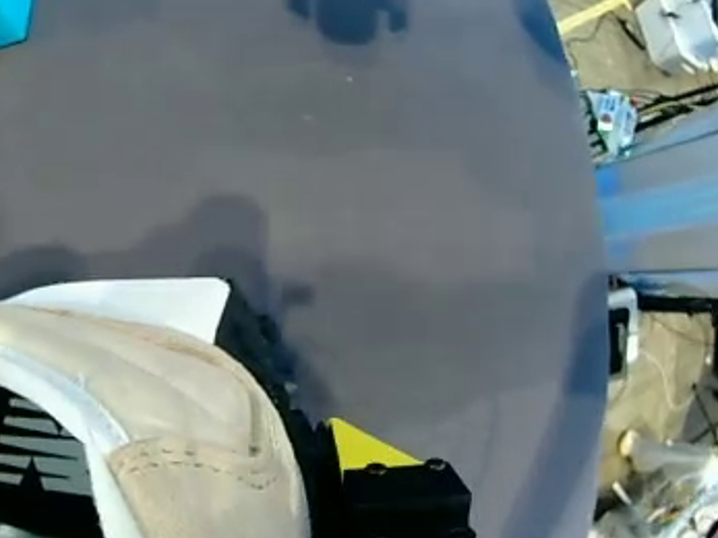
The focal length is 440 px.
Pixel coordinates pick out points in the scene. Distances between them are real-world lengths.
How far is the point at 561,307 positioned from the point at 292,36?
41.0cm

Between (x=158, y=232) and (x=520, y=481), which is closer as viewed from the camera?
(x=158, y=232)

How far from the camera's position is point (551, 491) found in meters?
0.466

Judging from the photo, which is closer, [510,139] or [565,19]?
[510,139]

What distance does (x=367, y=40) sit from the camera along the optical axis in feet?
1.330

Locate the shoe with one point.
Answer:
[81,410]

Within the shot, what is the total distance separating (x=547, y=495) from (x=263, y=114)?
1.787 feet

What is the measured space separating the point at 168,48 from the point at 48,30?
140 millimetres

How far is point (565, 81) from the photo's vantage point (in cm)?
48.2

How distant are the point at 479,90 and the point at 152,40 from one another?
0.344m

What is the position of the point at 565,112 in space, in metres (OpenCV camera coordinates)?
(0.264, -0.189, 0.479)

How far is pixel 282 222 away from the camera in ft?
1.237

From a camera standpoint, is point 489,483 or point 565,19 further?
point 565,19

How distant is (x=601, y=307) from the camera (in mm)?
486

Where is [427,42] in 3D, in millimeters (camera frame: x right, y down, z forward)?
(81, -242, 425)

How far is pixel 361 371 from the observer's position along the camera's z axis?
0.395m

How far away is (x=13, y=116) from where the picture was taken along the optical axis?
30.2cm

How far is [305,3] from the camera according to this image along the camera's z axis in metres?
0.388
